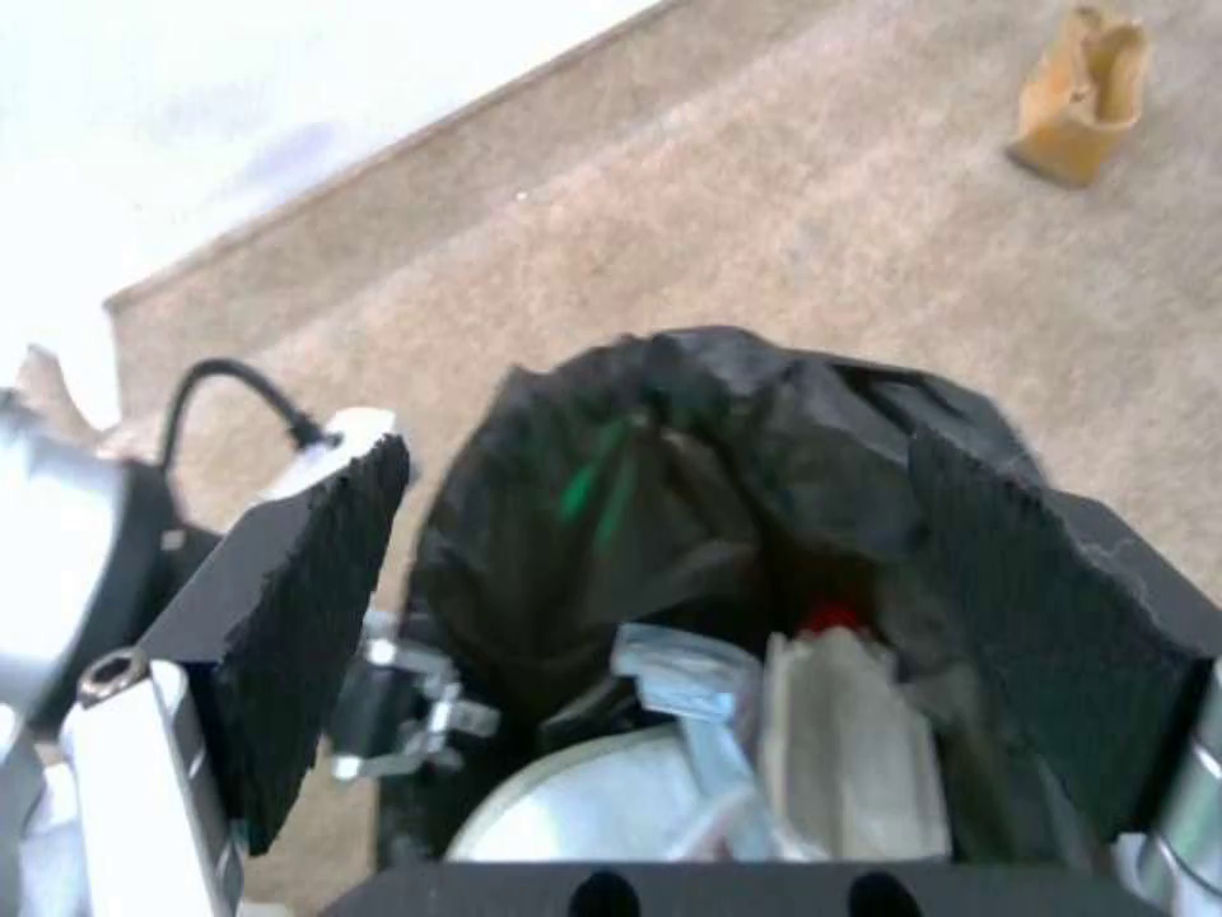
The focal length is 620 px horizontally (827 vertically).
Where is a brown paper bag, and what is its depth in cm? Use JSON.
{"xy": [1080, 103], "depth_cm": 66.7}
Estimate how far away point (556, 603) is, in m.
0.263
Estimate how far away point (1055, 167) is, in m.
0.704
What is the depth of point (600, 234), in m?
0.739
